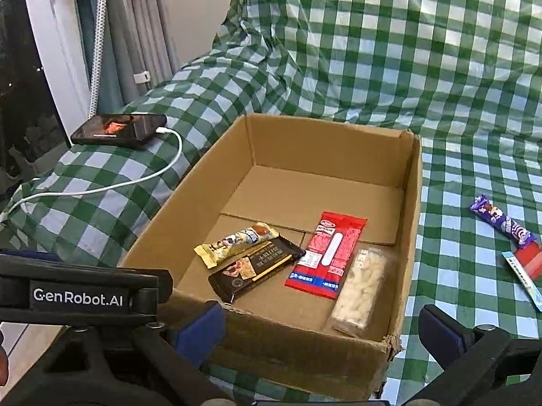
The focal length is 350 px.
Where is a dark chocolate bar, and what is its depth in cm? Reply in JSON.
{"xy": [254, 267], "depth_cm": 41.7}
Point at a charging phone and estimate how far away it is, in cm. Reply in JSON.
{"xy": [104, 129], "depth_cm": 44.0}
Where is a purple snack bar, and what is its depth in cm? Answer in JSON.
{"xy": [480, 206], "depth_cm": 53.0}
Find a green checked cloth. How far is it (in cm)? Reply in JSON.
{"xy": [537, 83], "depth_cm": 60.0}
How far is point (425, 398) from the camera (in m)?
0.060
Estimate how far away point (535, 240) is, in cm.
48.8
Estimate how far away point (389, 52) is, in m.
0.681
